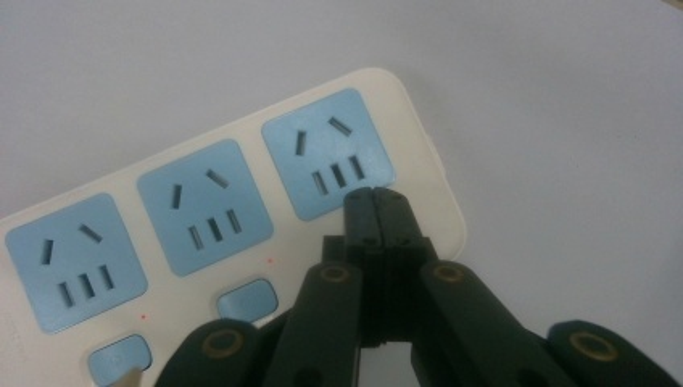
Q: What is the depth value of the spot at (181, 145), in cm? Round it. Number only.
A: 11
Q: Which is farther away in this picture, the power strip at (242, 200) or the spot at (474, 176)?
A: spot at (474, 176)
Q: Can you tell how far the spot at (337, 300) is from the camera, in cm? Round it. Number only.
A: 6
